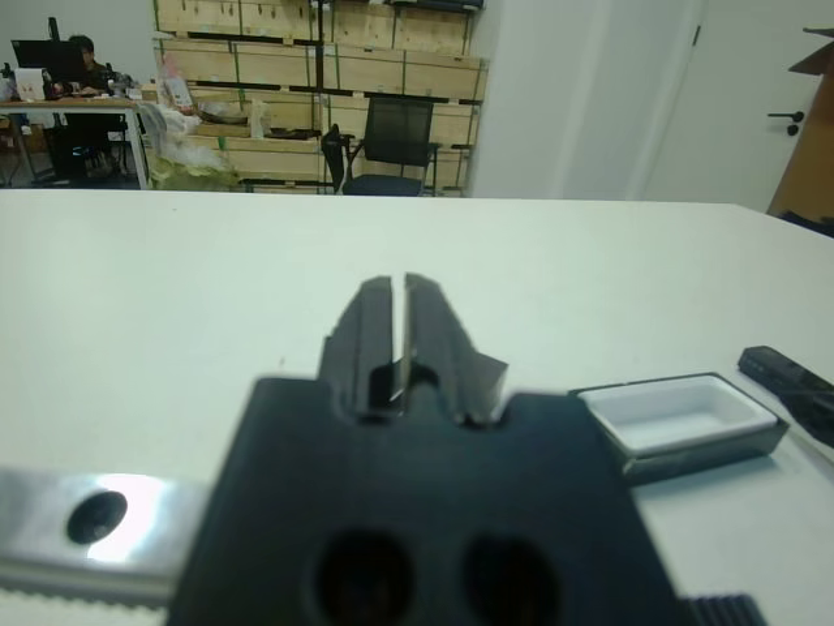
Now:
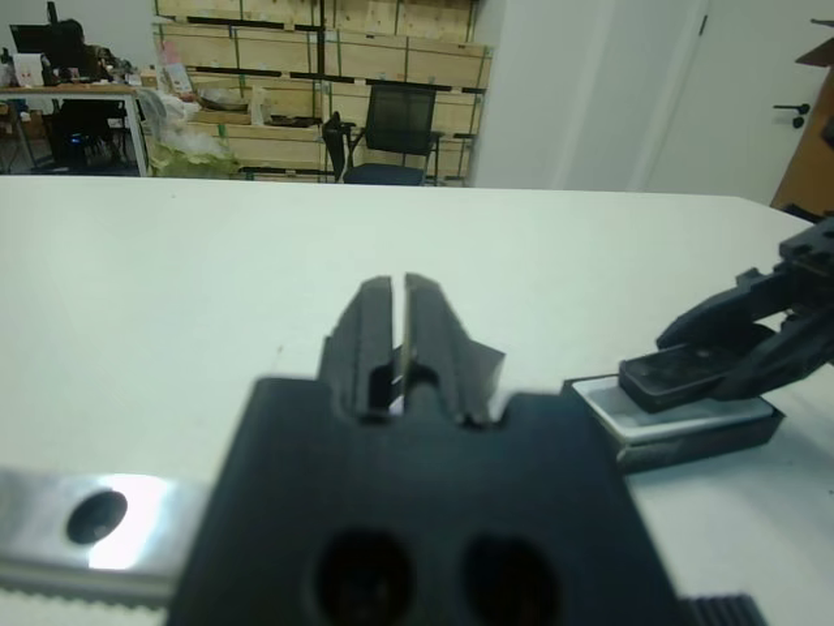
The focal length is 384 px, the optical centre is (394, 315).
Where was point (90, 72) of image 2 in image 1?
[91, 86]
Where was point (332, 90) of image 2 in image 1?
[331, 103]
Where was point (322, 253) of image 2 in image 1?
[322, 264]
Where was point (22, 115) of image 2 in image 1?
[23, 129]
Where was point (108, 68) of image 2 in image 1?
[109, 82]
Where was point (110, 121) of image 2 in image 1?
[110, 135]
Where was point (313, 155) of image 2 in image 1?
[312, 167]
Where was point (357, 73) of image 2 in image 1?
[355, 86]
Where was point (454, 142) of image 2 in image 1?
[451, 153]
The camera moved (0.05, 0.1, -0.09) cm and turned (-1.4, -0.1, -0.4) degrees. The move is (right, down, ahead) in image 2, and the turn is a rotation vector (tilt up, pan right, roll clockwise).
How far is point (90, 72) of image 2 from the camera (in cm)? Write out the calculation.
Same point in image 1: (91, 86)
Lens distortion: small
With the camera's turn undone = (91, 86) rotated by (1.4, 0.1, 0.4) degrees = (89, 71)
Shift in x = 89 − 90 = -1 px, too small to triangulate
Estimated depth ≈ 245.1 cm
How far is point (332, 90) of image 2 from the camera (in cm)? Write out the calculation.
Same point in image 1: (331, 103)
Lens distortion: small
With the camera's turn undone = (331, 103) rotated by (1.4, 0.1, 0.4) degrees = (332, 90)
Shift in x = 332 − 332 = 0 px, too small to triangulate
Estimated depth ≈ 227.6 cm
